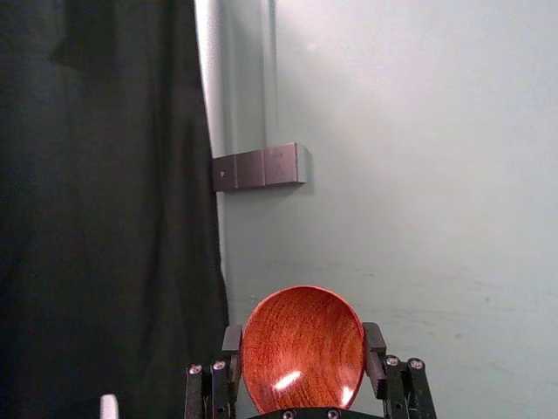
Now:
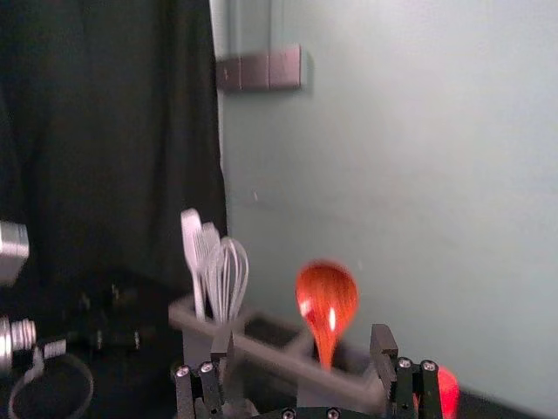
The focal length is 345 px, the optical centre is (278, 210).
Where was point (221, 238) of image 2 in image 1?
hidden
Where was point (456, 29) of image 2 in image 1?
[464, 115]
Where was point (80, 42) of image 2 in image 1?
[69, 158]
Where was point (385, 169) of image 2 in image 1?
[404, 275]
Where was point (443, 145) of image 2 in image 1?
[471, 245]
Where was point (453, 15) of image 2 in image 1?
[459, 101]
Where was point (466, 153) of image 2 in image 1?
[501, 254]
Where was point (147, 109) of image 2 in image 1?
[140, 217]
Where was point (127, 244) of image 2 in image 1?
[113, 369]
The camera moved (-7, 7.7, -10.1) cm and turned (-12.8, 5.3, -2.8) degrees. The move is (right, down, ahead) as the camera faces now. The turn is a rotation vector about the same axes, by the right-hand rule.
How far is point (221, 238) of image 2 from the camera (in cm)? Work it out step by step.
Match in image 1: hidden, so can't triangulate
Estimated depth ≈ 104.3 cm
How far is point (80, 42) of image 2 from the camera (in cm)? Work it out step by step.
Match in image 1: (69, 158)
Lens distortion: small
Corrected for the turn = (69, 158) rotated by (12.8, -5.3, 2.8) degrees = (11, 56)
Disparity in x = 11 − 80 = -69 px
Pixels from centre = 11 − 278 = -267 px
Depth = (focal length × move right − pixels from centre × move ahead) ÷ disparity = (345 × (-7) − (-267) × (-10.1)) ÷ (-69) = (-2415 − 2696.7) ÷ (-69) = -5111.7 ÷ (-69) = 74.1 cm
